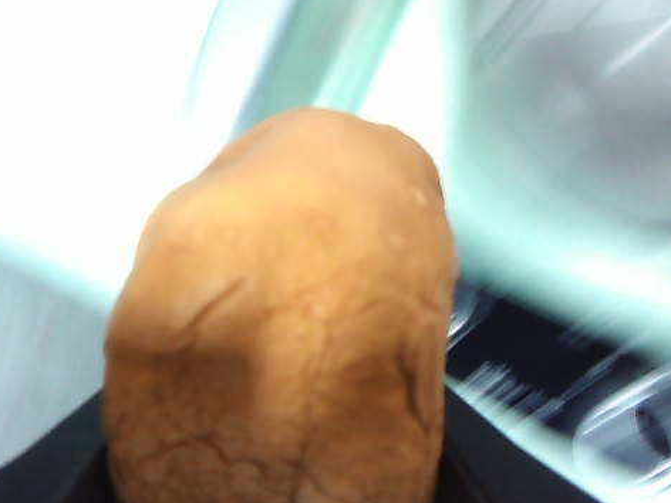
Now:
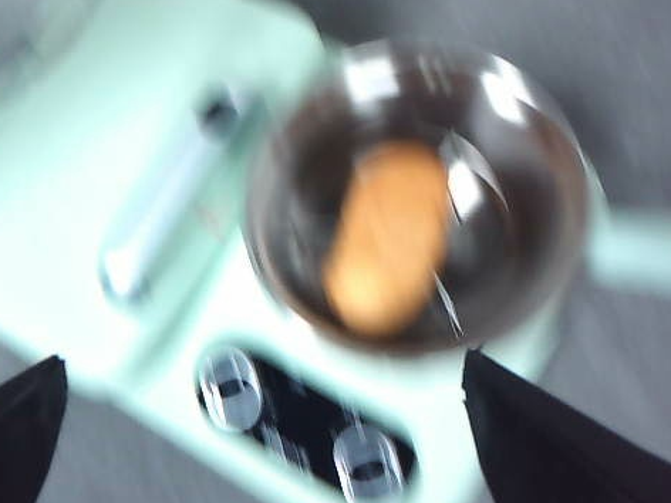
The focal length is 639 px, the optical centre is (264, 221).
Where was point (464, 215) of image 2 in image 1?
out of view
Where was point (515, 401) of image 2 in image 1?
on the gripper
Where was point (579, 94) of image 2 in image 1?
out of view
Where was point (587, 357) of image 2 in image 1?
out of view
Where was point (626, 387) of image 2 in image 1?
out of view
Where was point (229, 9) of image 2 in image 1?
out of view
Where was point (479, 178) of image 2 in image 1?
out of view
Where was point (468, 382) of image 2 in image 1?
on the gripper
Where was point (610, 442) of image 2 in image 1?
on the gripper
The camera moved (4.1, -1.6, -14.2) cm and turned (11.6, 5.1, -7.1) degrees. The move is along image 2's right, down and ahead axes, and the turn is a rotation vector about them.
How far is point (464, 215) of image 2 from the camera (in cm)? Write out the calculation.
Same point in image 1: out of view, so can't triangulate
Estimated depth ≈ 30.9 cm
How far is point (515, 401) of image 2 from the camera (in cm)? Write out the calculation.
Same point in image 1: it moves with the camera, so can't triangulate
Estimated depth ≈ 10.0 cm
